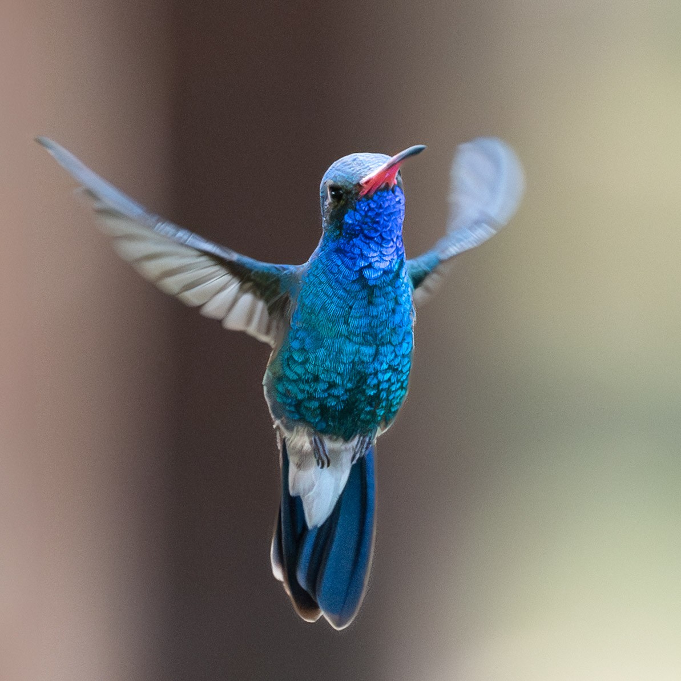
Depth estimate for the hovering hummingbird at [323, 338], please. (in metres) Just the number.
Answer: 0.214
